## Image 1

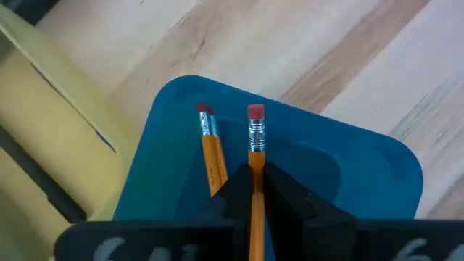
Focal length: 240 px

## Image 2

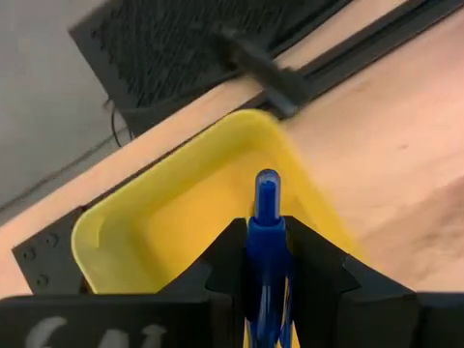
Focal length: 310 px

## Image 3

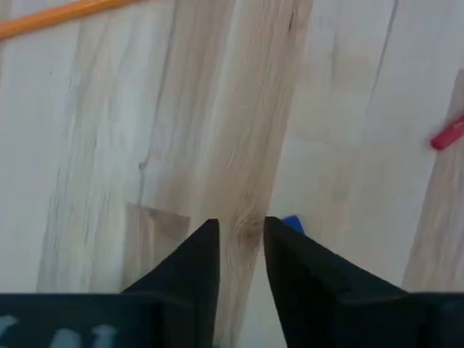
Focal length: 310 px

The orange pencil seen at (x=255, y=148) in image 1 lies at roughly 10 centimeters from the camera.
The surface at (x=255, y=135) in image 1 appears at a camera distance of 10 centimeters.
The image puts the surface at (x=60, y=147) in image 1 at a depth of 18 centimeters.
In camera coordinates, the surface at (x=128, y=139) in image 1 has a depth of 18 centimeters.
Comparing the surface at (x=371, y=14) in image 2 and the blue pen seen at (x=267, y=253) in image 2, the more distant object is the surface at (x=371, y=14) in image 2.
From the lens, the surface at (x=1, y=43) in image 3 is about 18 centimeters away.
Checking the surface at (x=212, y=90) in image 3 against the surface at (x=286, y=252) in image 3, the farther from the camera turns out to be the surface at (x=212, y=90) in image 3.
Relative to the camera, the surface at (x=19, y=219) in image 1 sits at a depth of 17 centimeters.
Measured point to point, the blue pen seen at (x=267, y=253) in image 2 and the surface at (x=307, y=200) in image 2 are 13 centimeters apart.
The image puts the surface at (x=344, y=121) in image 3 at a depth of 18 centimeters.
